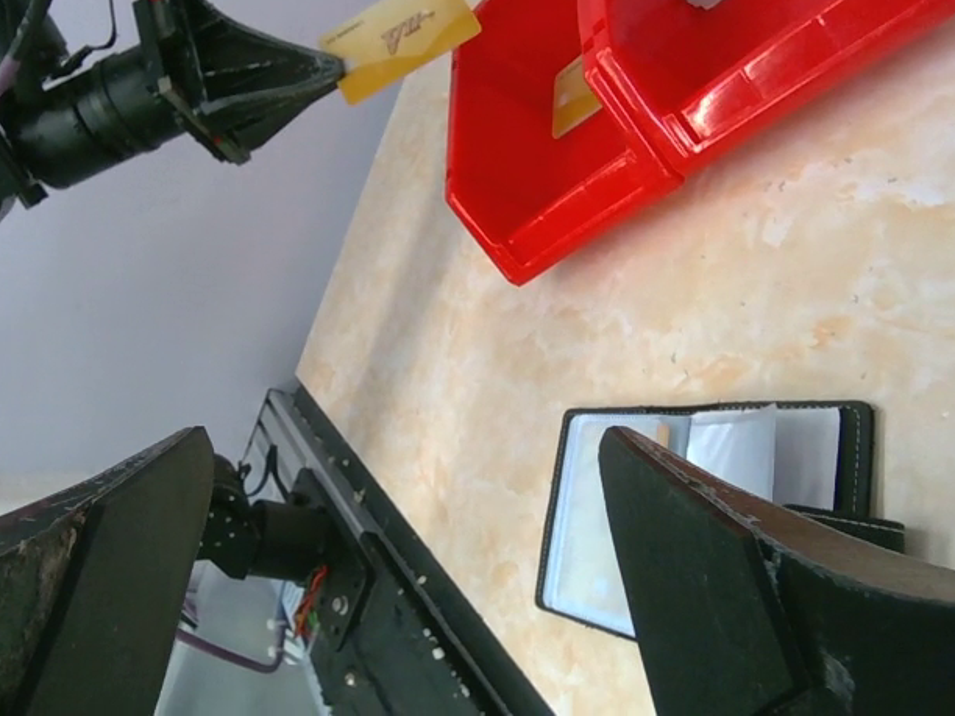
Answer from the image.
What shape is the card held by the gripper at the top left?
The card is rectangular.
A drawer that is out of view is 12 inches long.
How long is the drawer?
The drawer is 12 inches long.
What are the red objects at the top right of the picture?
plastic bins
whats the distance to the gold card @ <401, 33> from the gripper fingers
roughly 12.0 inches
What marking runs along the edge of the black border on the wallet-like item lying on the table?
a line of pale stitching
